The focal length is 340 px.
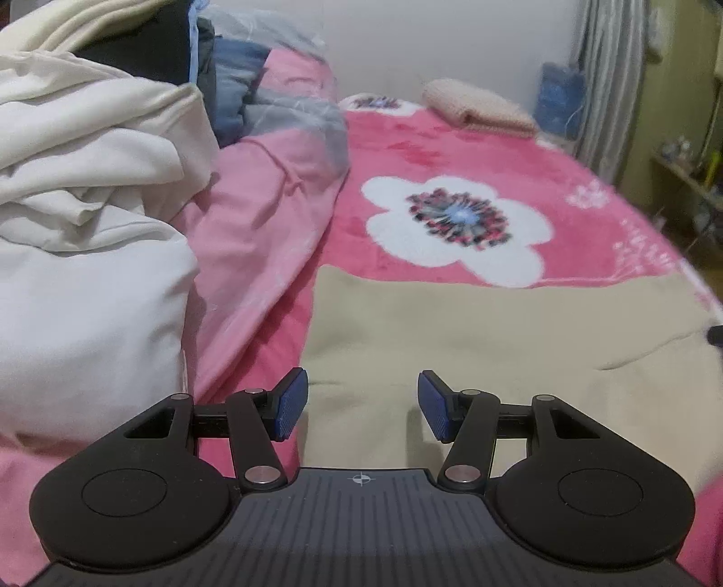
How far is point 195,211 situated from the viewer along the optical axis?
0.23 metres

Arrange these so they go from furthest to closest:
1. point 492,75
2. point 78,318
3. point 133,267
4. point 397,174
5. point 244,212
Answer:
point 492,75 > point 397,174 > point 244,212 > point 133,267 > point 78,318

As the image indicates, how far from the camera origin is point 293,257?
26.9cm

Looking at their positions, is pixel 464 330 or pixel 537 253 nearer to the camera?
pixel 464 330

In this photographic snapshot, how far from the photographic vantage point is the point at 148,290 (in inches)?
6.06

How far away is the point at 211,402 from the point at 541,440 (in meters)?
0.20

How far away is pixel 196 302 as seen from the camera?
200 millimetres

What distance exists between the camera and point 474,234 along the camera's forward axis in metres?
0.37

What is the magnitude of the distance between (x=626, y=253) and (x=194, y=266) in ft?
1.65

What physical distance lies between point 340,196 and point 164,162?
0.813 feet

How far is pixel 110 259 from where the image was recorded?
15.2cm

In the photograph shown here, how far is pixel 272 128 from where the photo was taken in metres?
0.34

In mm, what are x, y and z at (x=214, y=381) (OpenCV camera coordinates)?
(-92, 52, 194)

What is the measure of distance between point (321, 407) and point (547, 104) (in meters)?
1.84

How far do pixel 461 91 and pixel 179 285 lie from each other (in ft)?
2.77

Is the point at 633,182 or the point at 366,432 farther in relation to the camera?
the point at 633,182

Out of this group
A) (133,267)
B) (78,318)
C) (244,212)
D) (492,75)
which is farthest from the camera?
(492,75)

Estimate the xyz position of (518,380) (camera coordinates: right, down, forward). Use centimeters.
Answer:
(10.0, 5.3, 19.7)

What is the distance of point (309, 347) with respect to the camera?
20.1 cm

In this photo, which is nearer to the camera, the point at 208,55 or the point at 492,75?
the point at 208,55

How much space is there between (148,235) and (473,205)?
0.38 metres

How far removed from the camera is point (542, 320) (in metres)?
0.23

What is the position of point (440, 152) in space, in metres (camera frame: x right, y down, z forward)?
(0.142, -0.261, 0.561)
